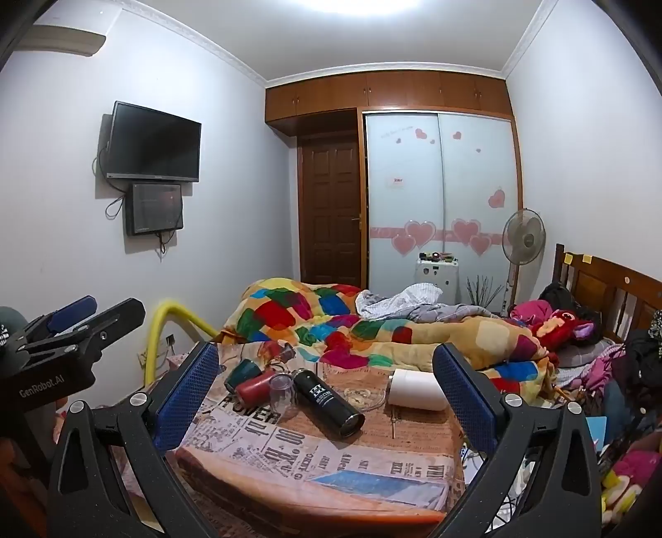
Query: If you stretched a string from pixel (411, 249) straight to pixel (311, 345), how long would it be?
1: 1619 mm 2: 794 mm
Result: 1
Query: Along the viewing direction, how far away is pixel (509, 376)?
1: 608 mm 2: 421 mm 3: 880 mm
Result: 1
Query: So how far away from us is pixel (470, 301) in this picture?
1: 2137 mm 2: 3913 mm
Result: 1
